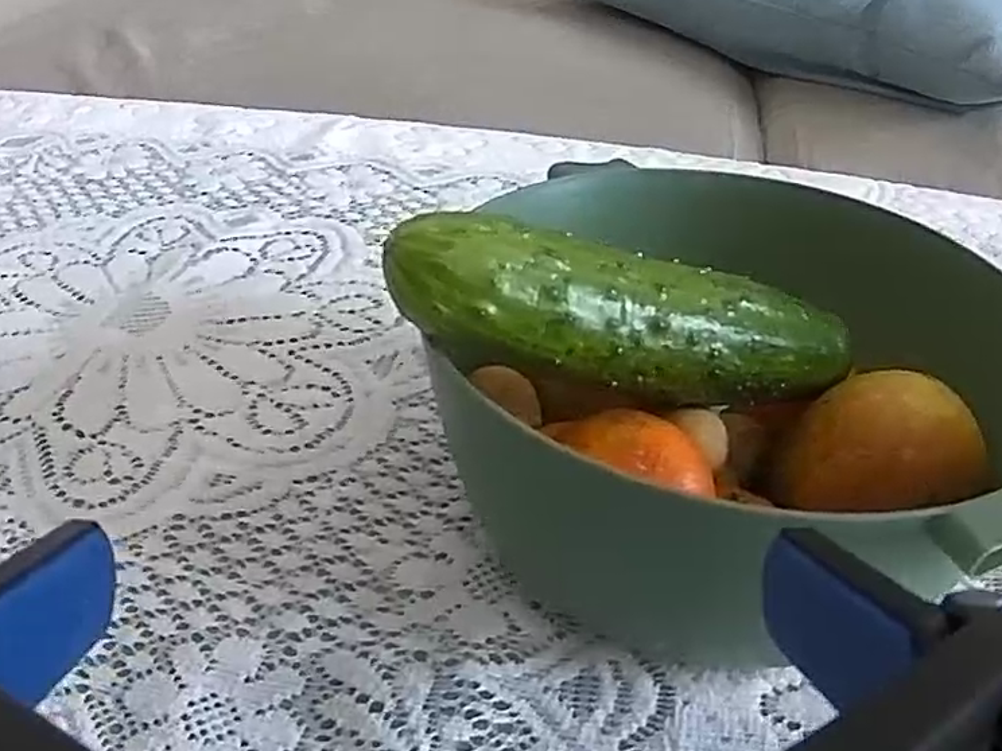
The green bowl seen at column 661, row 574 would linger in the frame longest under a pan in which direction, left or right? Right.
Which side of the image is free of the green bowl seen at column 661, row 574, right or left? Left.
